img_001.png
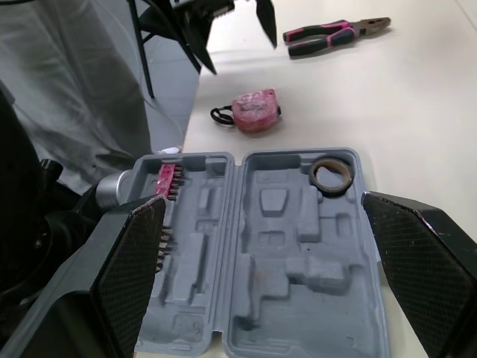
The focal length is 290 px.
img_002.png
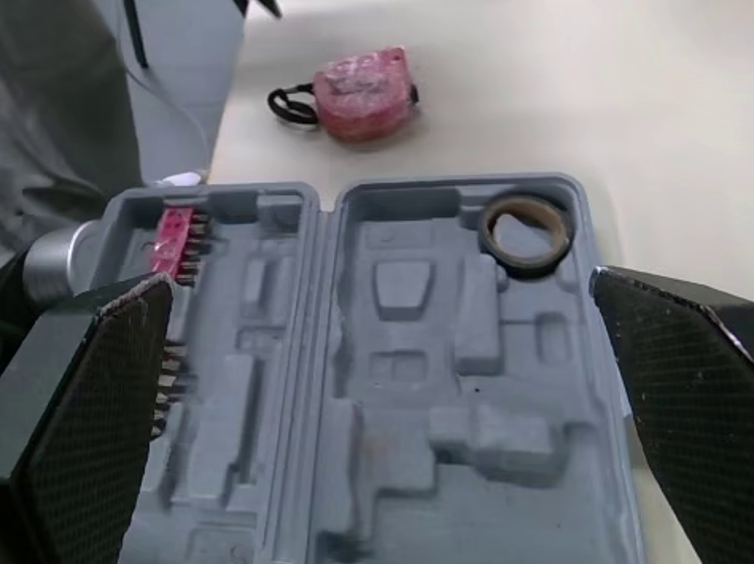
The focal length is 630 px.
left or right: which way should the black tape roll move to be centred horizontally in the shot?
Left
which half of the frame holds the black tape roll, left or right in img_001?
Right
